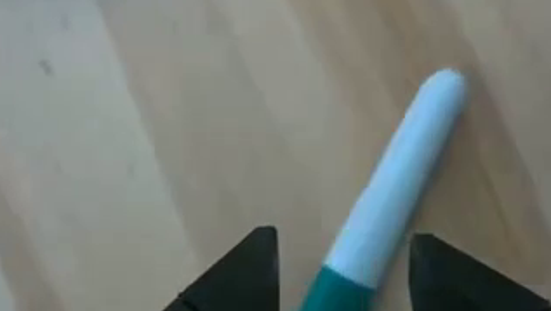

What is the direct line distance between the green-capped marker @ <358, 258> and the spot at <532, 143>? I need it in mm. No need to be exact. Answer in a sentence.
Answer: That's roughly 48 millimeters.
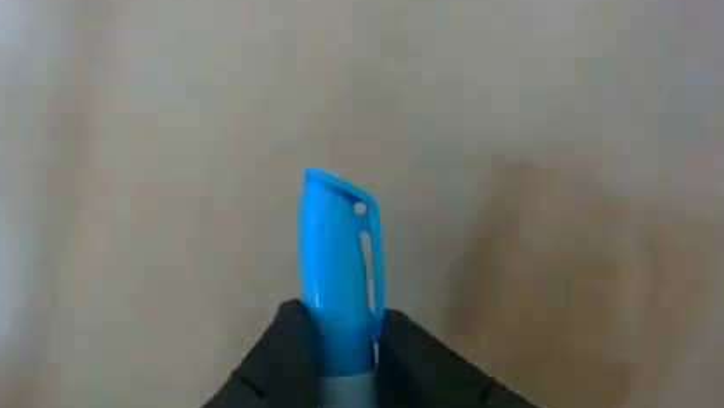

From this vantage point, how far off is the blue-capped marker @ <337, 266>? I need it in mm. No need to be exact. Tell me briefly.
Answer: About 97 millimeters from the camera.
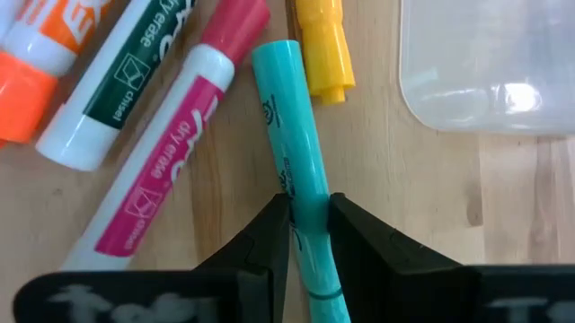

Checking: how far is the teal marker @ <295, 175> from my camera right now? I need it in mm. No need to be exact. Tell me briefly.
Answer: Somewhere near 99 millimeters.
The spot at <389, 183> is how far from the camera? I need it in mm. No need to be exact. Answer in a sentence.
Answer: I'd estimate 121 millimeters.
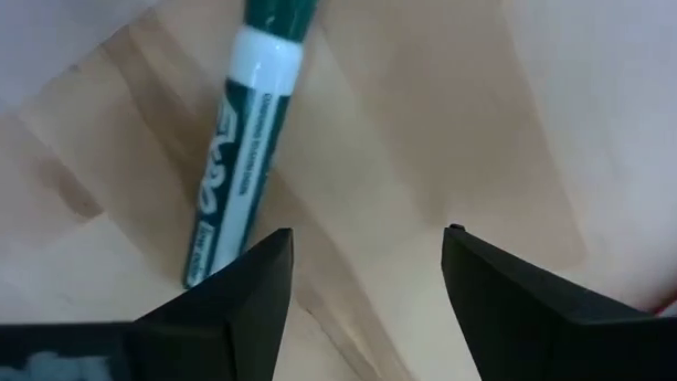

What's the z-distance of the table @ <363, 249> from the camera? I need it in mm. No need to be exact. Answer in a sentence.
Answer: I'd estimate 123 millimeters.
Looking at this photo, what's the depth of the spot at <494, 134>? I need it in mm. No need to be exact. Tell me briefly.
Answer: Close to 108 millimeters.
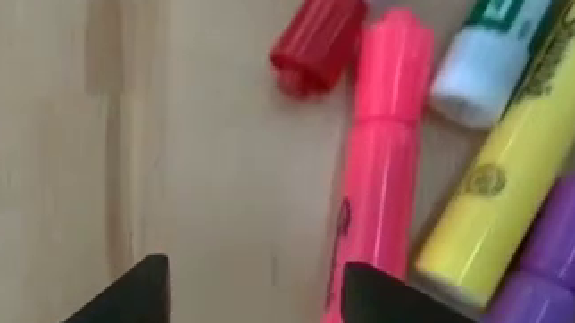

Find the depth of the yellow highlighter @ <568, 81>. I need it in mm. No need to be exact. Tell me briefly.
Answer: Close to 142 millimeters.
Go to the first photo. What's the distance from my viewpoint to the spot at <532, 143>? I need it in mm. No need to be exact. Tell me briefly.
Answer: Roughly 126 millimeters.
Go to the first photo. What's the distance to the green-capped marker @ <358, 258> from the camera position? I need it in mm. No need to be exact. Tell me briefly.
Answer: 123 millimeters from the camera.
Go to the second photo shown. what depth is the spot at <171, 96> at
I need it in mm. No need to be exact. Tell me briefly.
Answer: Around 129 millimeters.
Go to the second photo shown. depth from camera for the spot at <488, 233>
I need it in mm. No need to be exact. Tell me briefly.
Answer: Depth: 116 millimeters.
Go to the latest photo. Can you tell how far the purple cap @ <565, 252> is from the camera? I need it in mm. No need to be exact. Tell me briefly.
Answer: Maybe 137 millimeters.
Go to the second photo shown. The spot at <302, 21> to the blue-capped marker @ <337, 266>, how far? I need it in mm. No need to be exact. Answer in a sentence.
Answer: They're about 57 millimeters apart.
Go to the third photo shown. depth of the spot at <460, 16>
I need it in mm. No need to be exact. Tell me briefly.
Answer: 124 millimeters from the camera.
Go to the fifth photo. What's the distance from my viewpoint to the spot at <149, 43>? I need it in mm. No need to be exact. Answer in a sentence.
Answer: That's 155 millimeters.
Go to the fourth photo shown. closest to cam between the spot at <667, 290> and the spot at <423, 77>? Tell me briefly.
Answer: Closer: the spot at <423, 77>
